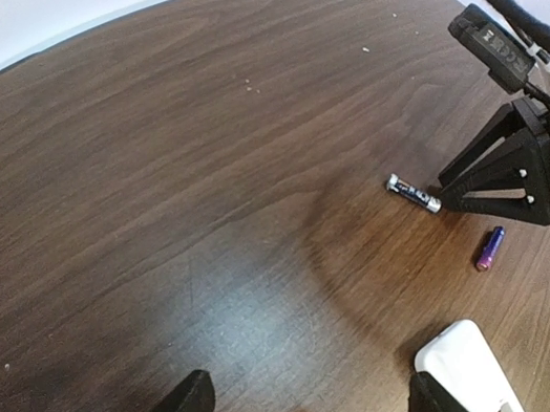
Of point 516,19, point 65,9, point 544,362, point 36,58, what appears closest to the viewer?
point 516,19

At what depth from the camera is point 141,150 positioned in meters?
0.214

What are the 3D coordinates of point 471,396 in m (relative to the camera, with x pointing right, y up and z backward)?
(0.107, -0.108, -0.156)

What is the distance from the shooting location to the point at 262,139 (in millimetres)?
236

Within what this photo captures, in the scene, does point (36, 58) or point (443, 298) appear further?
point (36, 58)

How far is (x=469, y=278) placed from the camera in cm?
21.6

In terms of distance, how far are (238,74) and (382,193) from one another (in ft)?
0.464

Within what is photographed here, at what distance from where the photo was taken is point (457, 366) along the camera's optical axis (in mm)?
165

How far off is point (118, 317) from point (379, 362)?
143 millimetres

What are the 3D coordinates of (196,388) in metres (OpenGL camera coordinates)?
(-0.021, -0.047, -0.083)

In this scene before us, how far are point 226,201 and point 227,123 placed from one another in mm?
62

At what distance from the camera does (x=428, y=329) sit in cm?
19.3

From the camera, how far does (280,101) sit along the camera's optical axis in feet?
0.842

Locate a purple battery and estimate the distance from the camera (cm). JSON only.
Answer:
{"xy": [491, 247], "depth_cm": 22.6}

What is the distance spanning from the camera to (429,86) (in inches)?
12.29

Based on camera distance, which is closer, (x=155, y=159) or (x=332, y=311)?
(x=332, y=311)

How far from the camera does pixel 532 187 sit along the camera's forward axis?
17.4 cm

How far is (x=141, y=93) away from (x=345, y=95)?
0.160 metres
